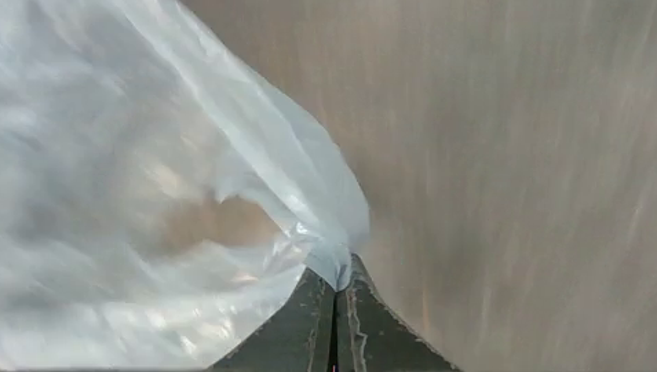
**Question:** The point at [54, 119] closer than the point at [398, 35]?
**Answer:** yes

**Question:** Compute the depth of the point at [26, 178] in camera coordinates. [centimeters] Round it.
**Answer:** 23 centimeters

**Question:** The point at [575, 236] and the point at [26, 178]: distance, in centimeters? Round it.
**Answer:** 23 centimeters

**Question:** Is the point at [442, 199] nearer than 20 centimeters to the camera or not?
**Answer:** no

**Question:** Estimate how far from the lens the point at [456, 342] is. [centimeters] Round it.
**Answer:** 27 centimeters

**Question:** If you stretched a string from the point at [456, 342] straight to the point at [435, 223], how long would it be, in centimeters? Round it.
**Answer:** 5 centimeters

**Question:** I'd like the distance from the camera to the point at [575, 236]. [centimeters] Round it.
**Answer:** 26 centimeters

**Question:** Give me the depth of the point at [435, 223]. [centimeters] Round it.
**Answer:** 27 centimeters

